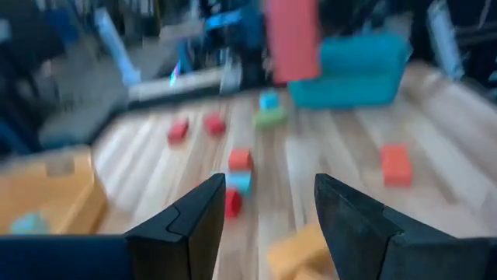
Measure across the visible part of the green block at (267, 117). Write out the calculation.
Actual size ≈ 6.5 cm
Edges: (253, 121), (286, 114)
Apparent size = sqrt((286 - 253)^2 + (121 - 114)^2) = 34 px
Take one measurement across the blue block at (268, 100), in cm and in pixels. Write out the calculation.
Actual size ≈ 3.7 cm
Edges: (259, 102), (278, 98)
Apparent size = sqrt((278 - 259)^2 + (102 - 98)^2) = 19 px
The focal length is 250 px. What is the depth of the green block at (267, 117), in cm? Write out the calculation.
Depth = focal length * actual size / apparent size = 250 * 6.5 / 34 = 47.8 cm
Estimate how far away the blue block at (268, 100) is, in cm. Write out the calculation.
Depth = focal length * actual size / apparent size = 250 * 3.7 / 19 = 48.7 cm
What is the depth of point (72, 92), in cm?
388.3
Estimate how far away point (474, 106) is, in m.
0.38
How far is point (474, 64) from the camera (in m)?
0.53
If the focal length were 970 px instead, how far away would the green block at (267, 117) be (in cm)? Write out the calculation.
Depth = focal length * actual size / apparent size = 970 * 6.5 / 34 = 185.4 cm
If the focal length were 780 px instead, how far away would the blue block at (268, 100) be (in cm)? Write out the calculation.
Depth = focal length * actual size / apparent size = 780 * 3.7 / 19 = 151.9 cm
